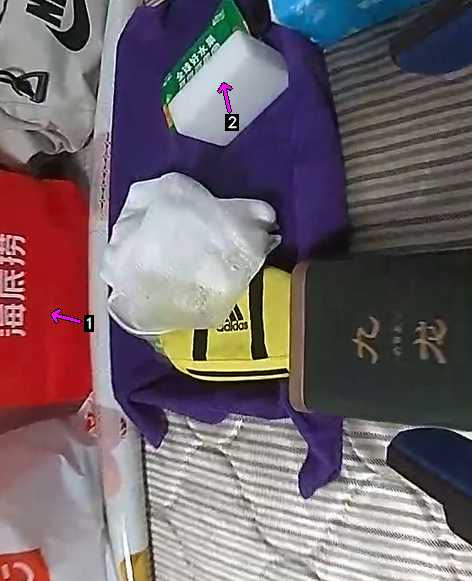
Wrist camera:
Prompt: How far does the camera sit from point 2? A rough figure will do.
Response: roughly 33 centimeters

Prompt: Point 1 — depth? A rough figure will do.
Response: roughly 48 centimeters

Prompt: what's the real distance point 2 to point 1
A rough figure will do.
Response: roughly 28 centimeters

